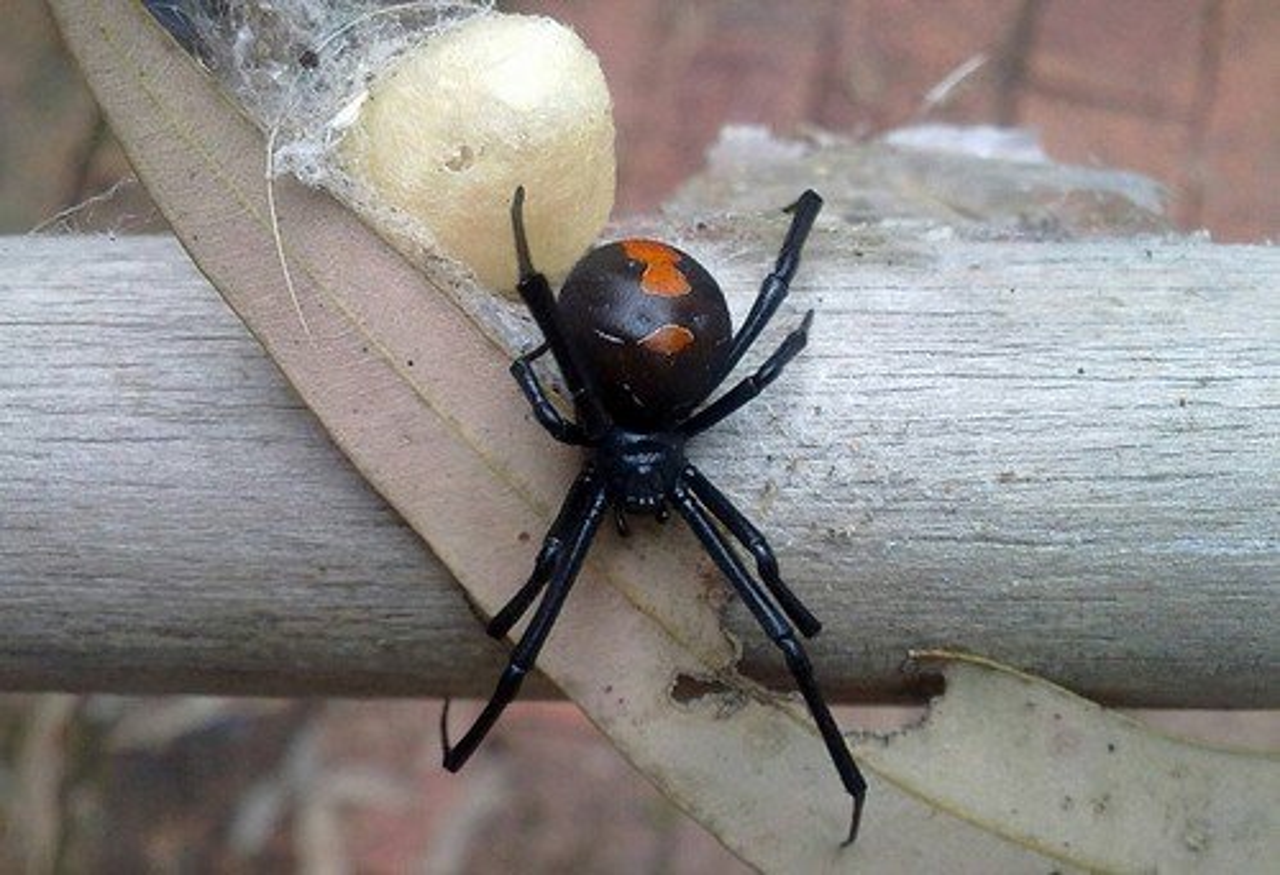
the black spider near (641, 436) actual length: 0.033m
